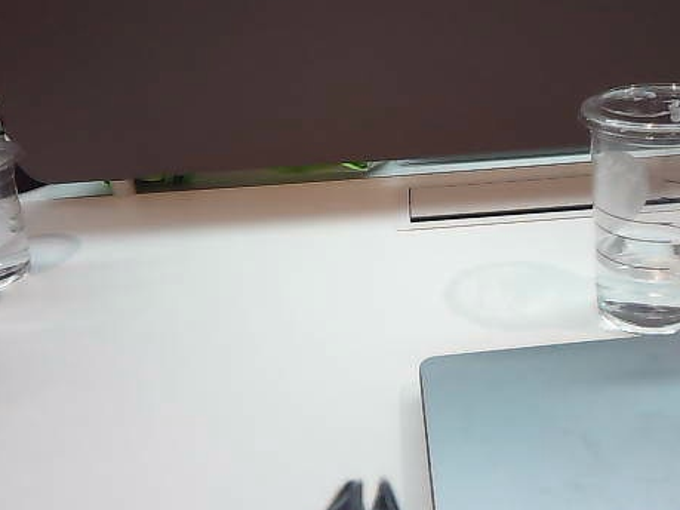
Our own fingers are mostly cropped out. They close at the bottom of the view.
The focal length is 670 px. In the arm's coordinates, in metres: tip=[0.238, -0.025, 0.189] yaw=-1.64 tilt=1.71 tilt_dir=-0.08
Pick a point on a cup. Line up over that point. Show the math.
Cup: pixel (661, 206)
Going straight down, the gripper lands: below the image
Offset right in the image ~ 0.137 m
Offset up in the image ~ 0.300 m
Image right, in the arm's axes = (cos(yaw), sin(yaw)) = (cos(-1.64), sin(-1.64)) = (-0.069, -0.998)
Image up, in the arm's axes = (-sin(yaw), cos(yaw)) = (0.998, -0.069)
Move = offset right * image right + offset up * image up = 0.137 * (-0.069, -0.998) + 0.300 * (0.998, -0.069) = (0.290, -0.157) m
Target = tip + move = (0.238, -0.025) + (0.290, -0.157) = (0.528, -0.182) m
Length of the move = sqrt(0.290**2 + (-0.157)**2) = 0.330 m
Lined up to begin with (within 0.02 m)? 0.330 >= 0.02, so no
